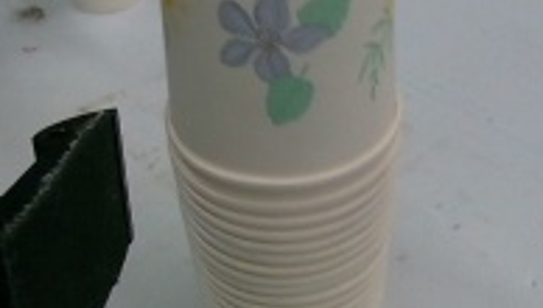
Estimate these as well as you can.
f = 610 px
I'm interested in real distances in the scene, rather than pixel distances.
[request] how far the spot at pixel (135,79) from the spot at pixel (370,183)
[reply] About 9.9 inches, straight-line.
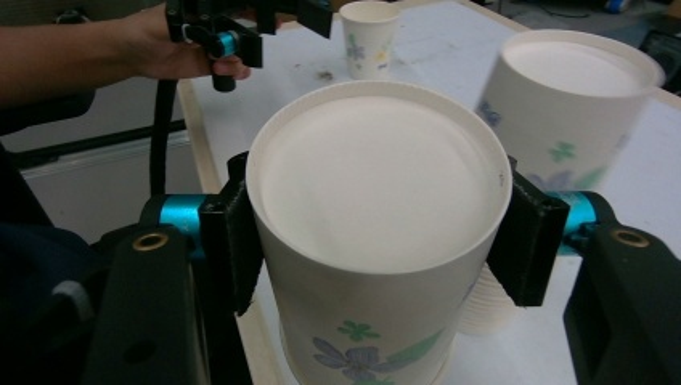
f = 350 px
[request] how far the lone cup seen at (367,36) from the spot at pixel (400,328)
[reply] About 15.3 inches, straight-line.
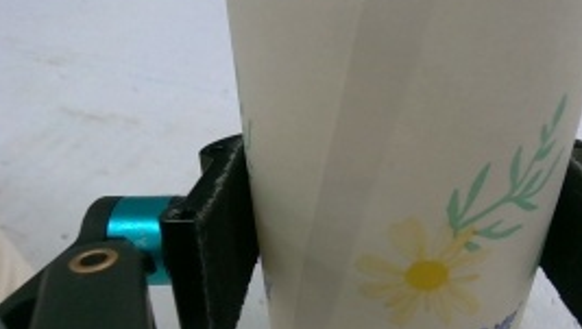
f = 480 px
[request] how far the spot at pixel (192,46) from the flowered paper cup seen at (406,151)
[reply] About 10.1 inches, straight-line.
